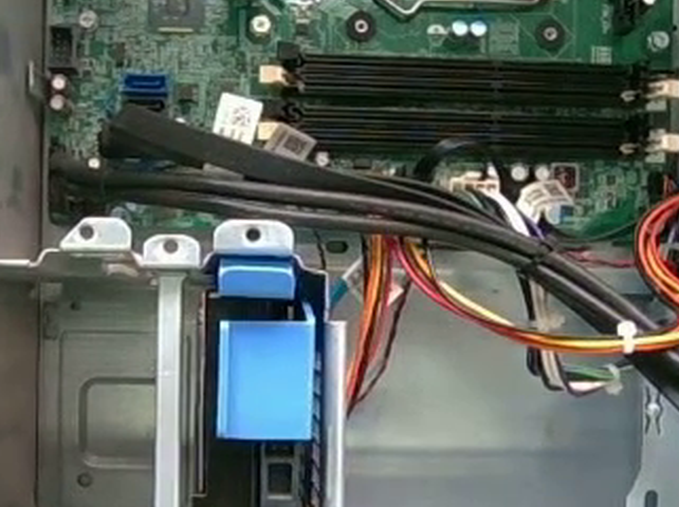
Could you check if the point at (43, 398) is closer to the camera than 9 in?
nope

What is the distance between the point at (343, 20) and the point at (202, 379), measured point to point (inches)? Number only.
8

Is the point at (214, 182) more than 6.4 in from where the picture was taken?
yep

Estimate depth: the point at (343, 20). Give it in inches. Number only.
13

